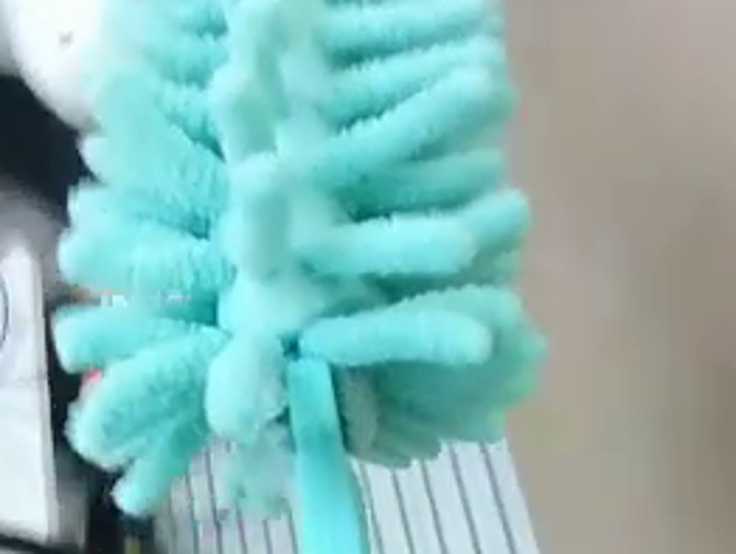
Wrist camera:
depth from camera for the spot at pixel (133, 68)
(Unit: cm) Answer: 16.3 centimetres
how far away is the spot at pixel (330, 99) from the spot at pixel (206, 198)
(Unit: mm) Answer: 24 millimetres
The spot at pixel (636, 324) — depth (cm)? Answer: 67.3 centimetres
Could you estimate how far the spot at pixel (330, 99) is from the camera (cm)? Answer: 15.4 centimetres
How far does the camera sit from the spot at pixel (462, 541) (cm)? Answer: 74.0 centimetres
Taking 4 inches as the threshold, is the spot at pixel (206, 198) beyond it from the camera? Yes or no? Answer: yes
